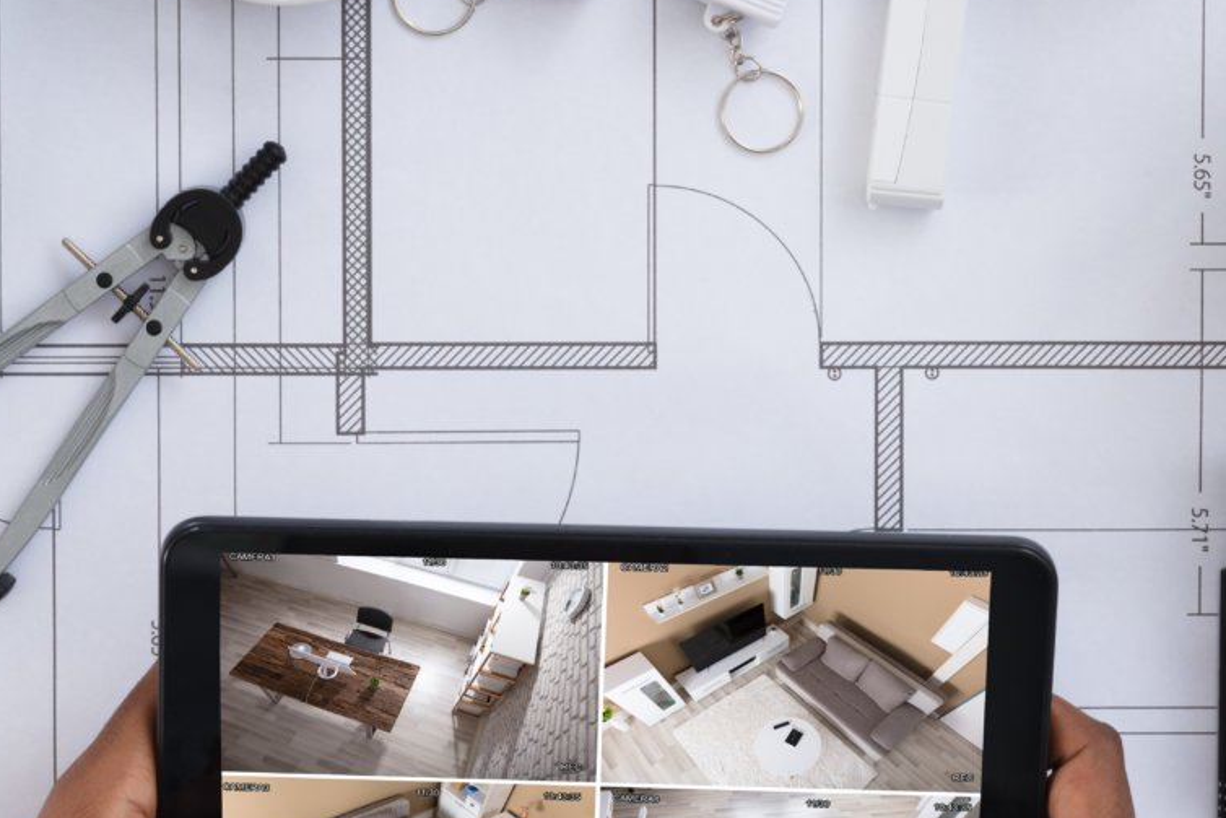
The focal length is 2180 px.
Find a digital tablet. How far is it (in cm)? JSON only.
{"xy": [597, 766], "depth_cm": 60.4}
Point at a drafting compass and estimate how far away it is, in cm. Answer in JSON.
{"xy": [139, 295], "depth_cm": 64.7}
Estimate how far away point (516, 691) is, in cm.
60.8
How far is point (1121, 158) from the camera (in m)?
0.651
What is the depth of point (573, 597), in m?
0.610
